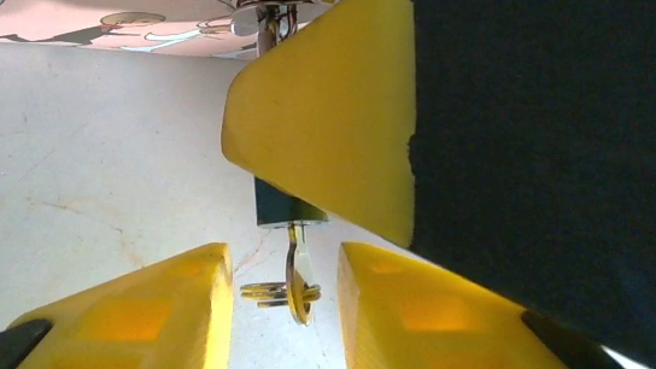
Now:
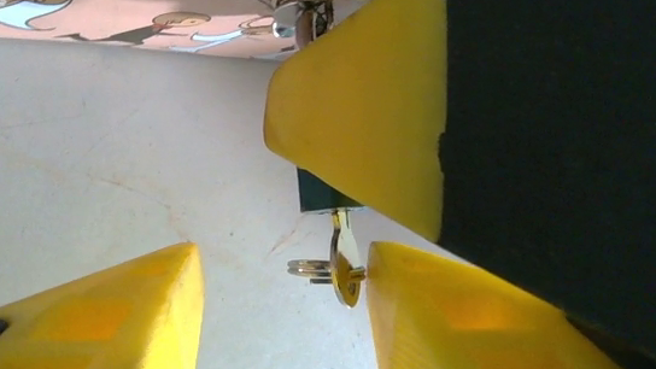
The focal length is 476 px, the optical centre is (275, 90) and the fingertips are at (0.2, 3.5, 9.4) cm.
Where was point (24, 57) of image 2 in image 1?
out of view
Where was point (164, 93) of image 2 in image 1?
[115, 100]
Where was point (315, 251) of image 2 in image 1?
[273, 271]
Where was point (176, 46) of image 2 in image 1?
[128, 46]
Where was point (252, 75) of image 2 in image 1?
[210, 77]
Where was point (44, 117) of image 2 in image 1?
out of view
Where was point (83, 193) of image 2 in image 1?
[23, 220]
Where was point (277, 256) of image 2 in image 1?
[240, 278]
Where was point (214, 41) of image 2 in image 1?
[169, 40]
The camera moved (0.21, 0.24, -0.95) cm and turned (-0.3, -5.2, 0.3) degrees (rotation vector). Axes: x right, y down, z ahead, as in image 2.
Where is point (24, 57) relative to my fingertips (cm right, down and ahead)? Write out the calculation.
Match in image 1: out of view, so can't triangulate
Estimated depth ~ 11.2 cm
Right of the camera = (x - centre x) * depth / focal length = (24 - 275) * 11.2 / 476 = -5.9 cm
Down from the camera = (y - centre y) * depth / focal length = (57 - 90) * 11.2 / 476 = -0.8 cm
Offset = (right, down, depth) - fingertips = (-5.9, -0.8, 11.2) - (0.2, 3.5, 9.4) = (-6.1, -4.3, 1.8) cm
If I closed now, would that point be between the fingertips? no
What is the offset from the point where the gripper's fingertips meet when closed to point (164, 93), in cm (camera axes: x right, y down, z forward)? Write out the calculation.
Match in image 1: (115, 100)
Lens distortion: small
With the camera's turn undone = (115, 100) rotated by (0.3, 5.2, -0.3) degrees = (162, 98)
Disparity in y = 98 - 93 = 5 px, too small to triangulate
Estimated depth ~ 14.1 cm
Right of the camera = (x - centre x) * depth / focal length = (164 - 275) * 14.1 / 476 = -3.3 cm
Down from the camera = (y - centre y) * depth / focal length = (93 - 90) * 14.1 / 476 = 0.1 cm
Offset = (right, down, depth) - fingertips = (-3.3, 0.1, 14.1) - (0.2, 3.5, 9.4) = (-3.5, -3.4, 4.7) cm
If I closed now, would that point be between the fingertips? no
